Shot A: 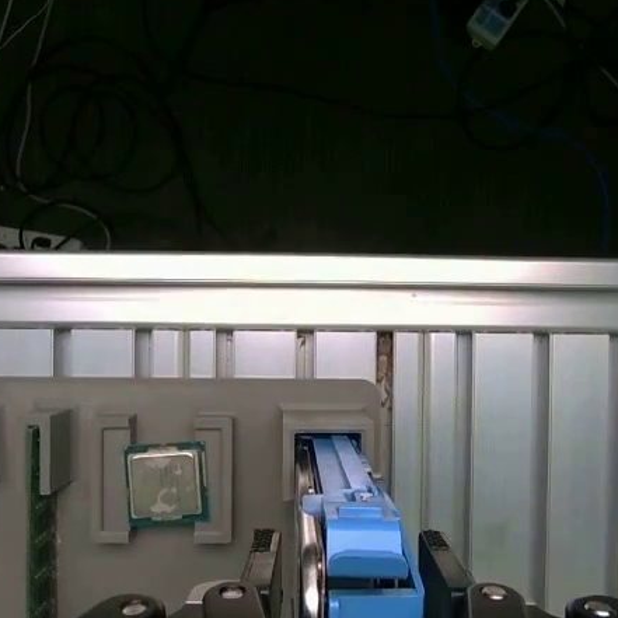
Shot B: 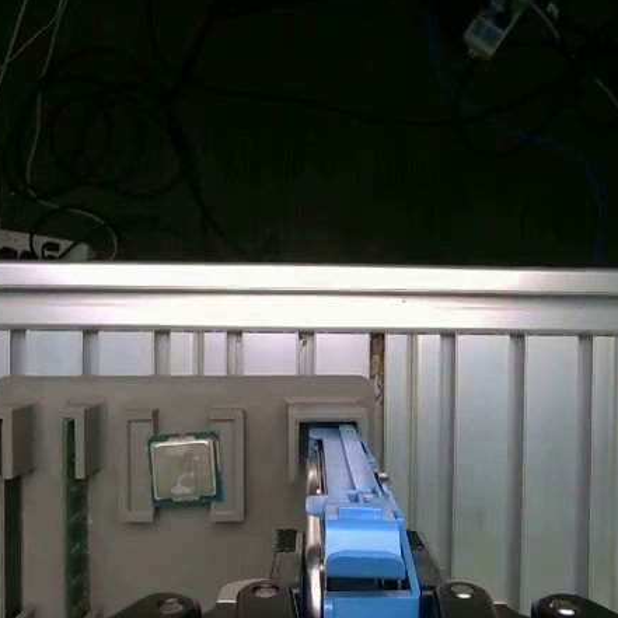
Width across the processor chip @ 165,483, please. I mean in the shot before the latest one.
0.036 m
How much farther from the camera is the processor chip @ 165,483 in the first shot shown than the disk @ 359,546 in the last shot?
0.130 m
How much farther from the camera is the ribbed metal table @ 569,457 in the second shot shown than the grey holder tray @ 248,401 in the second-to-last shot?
0.049 m
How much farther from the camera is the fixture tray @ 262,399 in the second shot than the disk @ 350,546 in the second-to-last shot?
0.183 m
